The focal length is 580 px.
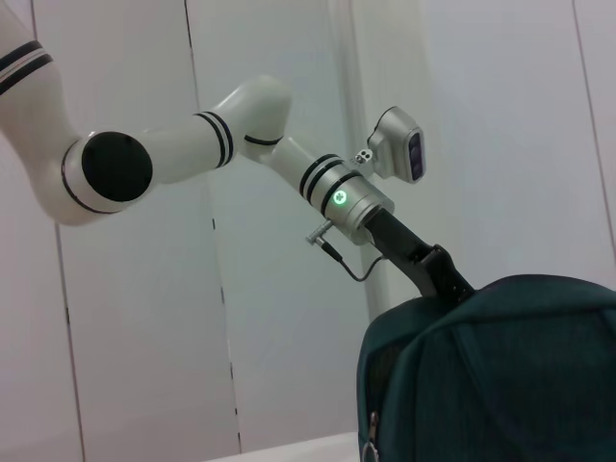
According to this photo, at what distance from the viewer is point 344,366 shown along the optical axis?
1.507 metres

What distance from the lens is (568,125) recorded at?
0.770m

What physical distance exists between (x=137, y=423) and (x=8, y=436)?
0.979 feet

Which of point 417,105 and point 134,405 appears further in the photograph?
point 134,405

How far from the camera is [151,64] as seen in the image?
1514 mm

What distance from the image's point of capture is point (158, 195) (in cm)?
150.9

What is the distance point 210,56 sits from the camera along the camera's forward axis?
152.3 centimetres

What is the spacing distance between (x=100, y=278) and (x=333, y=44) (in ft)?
2.748

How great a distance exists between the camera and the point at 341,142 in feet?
4.879

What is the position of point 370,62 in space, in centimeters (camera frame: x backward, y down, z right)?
(-136.1, -39.9, 12.9)

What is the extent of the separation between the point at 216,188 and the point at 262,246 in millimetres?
196

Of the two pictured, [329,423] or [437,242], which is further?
[329,423]

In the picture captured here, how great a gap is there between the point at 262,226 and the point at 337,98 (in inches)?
14.99

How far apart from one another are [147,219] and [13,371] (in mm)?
481

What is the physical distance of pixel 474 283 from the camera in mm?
1025

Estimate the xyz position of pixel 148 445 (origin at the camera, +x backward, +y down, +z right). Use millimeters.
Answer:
(-1495, 539, -422)

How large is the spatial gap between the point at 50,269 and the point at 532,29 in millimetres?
1209

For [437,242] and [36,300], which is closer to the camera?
[437,242]

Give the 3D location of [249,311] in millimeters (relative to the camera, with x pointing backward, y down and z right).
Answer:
(-1530, 206, -171)

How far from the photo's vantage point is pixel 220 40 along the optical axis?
1.521m

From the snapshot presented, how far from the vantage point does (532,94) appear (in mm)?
829
